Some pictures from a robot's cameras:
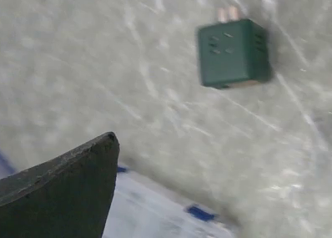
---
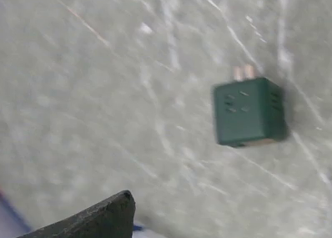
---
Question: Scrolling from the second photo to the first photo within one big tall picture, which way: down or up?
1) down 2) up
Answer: 1) down

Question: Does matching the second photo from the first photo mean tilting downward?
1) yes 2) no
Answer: 2) no

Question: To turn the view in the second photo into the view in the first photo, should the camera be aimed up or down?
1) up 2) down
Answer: 2) down

